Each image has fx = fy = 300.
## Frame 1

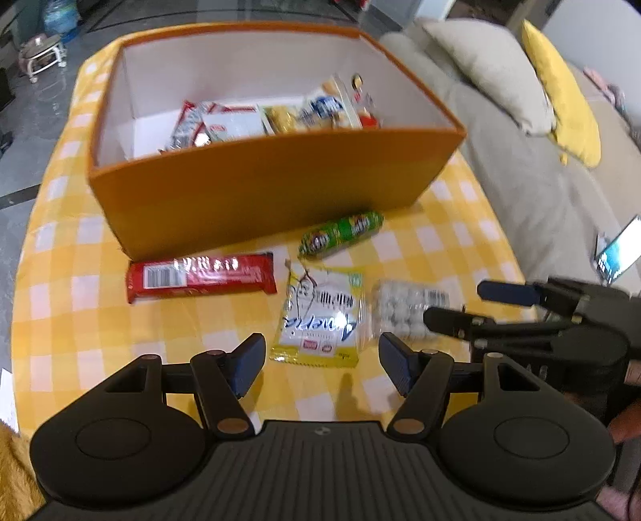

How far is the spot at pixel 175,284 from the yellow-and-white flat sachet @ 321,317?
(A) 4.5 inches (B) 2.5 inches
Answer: A
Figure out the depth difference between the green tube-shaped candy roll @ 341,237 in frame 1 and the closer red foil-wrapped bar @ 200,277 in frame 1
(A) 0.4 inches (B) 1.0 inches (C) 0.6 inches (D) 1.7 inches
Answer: D
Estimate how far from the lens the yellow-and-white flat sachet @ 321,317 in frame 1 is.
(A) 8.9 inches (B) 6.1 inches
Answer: A
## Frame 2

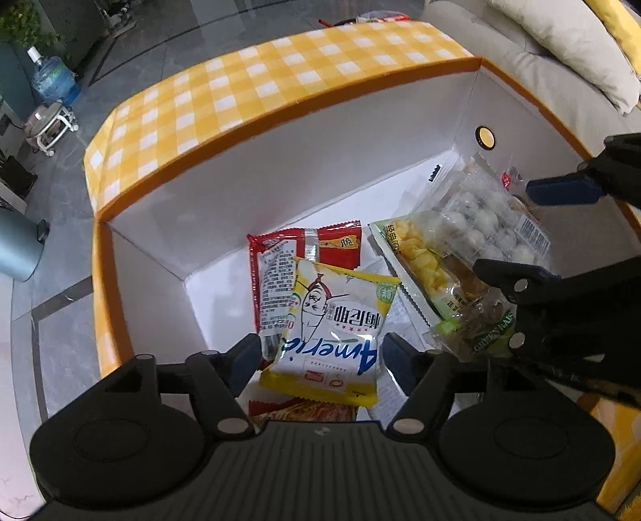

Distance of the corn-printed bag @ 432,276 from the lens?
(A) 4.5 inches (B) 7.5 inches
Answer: B
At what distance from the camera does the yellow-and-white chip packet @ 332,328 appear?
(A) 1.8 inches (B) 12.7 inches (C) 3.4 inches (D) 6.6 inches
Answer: D
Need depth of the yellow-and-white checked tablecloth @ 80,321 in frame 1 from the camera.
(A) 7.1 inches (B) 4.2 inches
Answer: A
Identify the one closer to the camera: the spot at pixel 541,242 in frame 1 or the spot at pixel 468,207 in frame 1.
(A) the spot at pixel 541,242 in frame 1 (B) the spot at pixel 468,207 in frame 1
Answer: B
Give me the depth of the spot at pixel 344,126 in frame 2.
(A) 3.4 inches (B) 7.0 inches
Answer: B
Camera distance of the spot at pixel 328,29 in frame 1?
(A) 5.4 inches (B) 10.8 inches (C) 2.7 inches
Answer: B
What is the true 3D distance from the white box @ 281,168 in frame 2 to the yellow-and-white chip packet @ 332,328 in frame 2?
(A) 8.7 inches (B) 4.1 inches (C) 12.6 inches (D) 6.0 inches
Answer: B
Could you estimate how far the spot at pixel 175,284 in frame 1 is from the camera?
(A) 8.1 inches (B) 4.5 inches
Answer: A
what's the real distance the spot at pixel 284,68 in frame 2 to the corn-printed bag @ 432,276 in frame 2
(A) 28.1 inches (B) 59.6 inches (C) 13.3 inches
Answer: C
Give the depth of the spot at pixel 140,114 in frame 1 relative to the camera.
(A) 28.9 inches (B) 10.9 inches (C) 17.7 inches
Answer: B
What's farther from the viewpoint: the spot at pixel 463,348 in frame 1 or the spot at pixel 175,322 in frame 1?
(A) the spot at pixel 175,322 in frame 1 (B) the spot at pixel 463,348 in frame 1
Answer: B
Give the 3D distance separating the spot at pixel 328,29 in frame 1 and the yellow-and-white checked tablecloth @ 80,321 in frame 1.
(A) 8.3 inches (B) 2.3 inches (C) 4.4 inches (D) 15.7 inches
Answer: D
